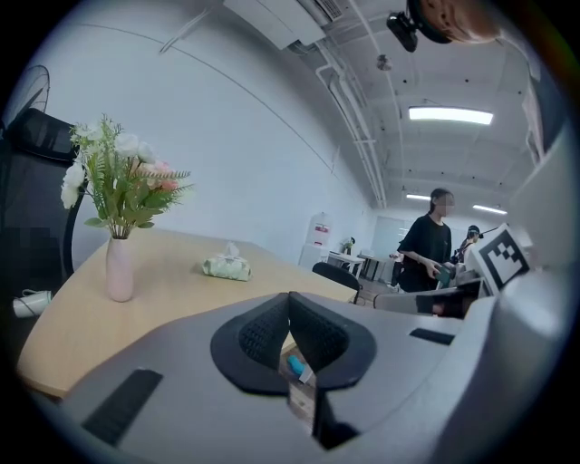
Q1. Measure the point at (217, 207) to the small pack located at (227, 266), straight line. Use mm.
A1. 732 millimetres.

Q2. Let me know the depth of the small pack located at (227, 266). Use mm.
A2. 428 millimetres.

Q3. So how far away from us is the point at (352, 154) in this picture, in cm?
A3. 269.1 centimetres.

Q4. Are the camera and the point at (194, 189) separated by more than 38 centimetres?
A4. Yes.

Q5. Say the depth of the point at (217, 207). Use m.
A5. 1.001 metres.

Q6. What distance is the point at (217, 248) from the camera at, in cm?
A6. 74.1 centimetres.

